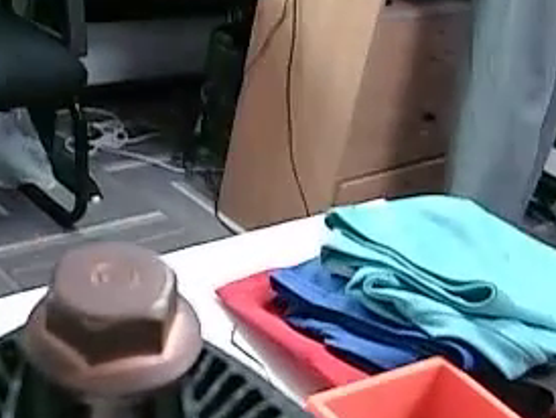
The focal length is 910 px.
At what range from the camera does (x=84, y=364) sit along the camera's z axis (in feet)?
0.379

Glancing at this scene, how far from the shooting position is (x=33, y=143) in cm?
227.1

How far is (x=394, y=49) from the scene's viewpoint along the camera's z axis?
1983 millimetres

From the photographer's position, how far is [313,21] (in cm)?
199.7

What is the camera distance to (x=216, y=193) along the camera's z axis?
2332 mm

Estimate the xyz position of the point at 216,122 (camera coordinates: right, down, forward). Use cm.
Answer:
(-16.7, -23.5, 248.9)

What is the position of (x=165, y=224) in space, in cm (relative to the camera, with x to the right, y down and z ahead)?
(-26.4, 3.6, 214.4)

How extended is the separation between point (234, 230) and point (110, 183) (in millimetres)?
338

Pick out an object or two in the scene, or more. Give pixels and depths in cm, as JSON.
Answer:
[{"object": "copper bolt", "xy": [110, 307], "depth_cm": 11.5}]

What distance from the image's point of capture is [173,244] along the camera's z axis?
206.8 centimetres

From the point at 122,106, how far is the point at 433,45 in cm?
104.0

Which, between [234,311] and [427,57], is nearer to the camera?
[234,311]

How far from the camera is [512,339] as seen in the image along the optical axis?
1.806 ft

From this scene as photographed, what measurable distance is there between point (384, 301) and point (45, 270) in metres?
1.391

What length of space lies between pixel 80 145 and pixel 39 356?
1.924 meters

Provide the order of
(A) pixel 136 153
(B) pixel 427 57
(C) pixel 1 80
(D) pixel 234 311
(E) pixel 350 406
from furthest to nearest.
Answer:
(A) pixel 136 153
(B) pixel 427 57
(C) pixel 1 80
(D) pixel 234 311
(E) pixel 350 406

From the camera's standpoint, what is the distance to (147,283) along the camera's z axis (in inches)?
4.70

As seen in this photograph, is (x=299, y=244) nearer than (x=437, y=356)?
No
